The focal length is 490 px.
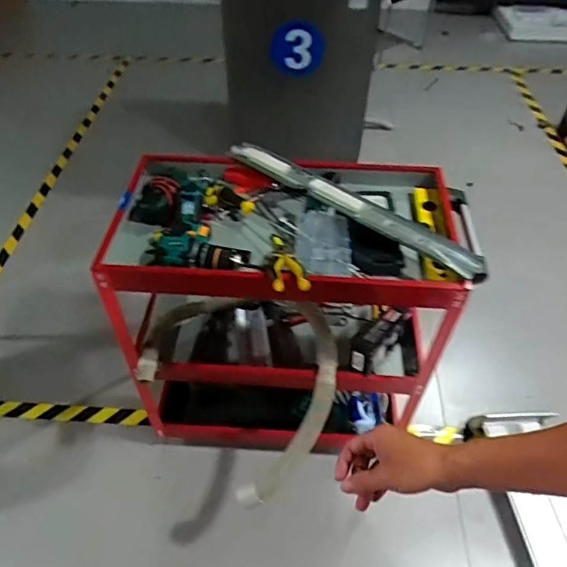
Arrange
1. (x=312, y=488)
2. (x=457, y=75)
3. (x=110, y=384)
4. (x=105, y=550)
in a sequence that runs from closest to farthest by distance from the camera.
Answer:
(x=105, y=550)
(x=312, y=488)
(x=110, y=384)
(x=457, y=75)

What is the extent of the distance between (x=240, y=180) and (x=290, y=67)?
1.018 metres

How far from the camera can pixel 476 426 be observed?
4.457ft

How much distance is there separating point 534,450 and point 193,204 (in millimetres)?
711

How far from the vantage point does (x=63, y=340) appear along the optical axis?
154.0 cm

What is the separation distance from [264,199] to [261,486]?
0.754 m

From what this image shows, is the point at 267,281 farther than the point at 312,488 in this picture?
No

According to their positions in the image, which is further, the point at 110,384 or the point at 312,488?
the point at 110,384

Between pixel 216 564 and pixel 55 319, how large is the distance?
2.916ft

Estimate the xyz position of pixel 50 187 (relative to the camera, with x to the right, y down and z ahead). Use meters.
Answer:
(-0.986, -0.406, 2.062)

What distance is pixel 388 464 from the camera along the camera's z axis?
0.479 m

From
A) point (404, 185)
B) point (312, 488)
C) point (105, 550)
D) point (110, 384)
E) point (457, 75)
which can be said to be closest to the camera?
point (404, 185)

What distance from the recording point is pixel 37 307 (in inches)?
62.93

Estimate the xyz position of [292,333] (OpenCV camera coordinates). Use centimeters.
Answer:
(2.1, 12.2, 117.4)

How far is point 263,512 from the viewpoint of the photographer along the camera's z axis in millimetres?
1245

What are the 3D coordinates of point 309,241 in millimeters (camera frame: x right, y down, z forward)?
(50, -80, 926)

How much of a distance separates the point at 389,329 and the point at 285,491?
536 millimetres

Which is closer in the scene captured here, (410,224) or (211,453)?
(410,224)

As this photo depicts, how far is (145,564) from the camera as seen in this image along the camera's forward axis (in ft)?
3.763

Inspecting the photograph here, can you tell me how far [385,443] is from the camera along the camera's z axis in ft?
1.619

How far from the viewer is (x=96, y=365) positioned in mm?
1518

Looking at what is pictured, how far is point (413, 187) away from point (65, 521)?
3.725 ft

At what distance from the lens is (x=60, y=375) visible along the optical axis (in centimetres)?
150.7
